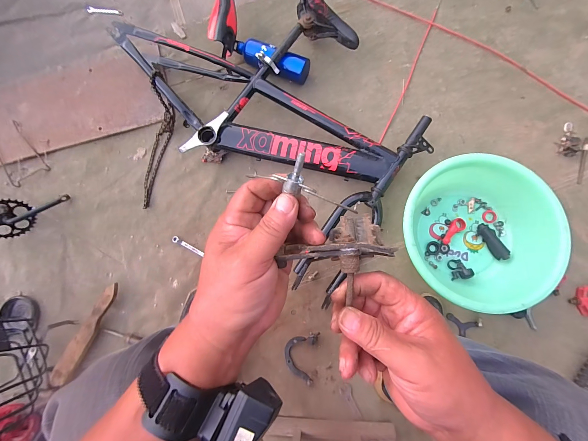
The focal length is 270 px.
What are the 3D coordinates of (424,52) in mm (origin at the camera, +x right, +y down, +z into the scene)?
(397, -512, 795)

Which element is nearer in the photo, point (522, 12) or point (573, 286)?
point (573, 286)

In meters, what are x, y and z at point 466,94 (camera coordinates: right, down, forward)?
(0.513, -0.376, 0.773)

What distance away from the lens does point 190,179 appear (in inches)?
30.51

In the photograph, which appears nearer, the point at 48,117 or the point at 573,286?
the point at 573,286

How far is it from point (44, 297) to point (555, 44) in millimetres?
1641

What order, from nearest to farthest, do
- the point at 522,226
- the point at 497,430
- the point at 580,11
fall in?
the point at 497,430 → the point at 522,226 → the point at 580,11

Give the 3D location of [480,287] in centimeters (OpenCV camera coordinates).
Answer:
(44.6, 15.9, 62.6)

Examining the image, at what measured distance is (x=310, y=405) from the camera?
674 millimetres

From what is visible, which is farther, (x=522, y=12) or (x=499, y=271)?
(x=522, y=12)

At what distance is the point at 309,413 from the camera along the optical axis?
0.668 m

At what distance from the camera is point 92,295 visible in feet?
2.471

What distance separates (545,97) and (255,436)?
1.067 m

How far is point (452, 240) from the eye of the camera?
2.293ft

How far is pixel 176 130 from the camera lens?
796 mm

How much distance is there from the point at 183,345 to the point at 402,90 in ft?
2.797

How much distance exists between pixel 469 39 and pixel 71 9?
1215 mm

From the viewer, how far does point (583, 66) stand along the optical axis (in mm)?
763

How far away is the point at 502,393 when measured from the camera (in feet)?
0.922

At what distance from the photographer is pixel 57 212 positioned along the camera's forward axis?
77.1 cm

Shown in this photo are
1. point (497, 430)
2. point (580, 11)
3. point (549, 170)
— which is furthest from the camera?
point (580, 11)

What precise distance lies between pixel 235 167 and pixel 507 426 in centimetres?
74.3

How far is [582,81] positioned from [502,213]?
494 millimetres
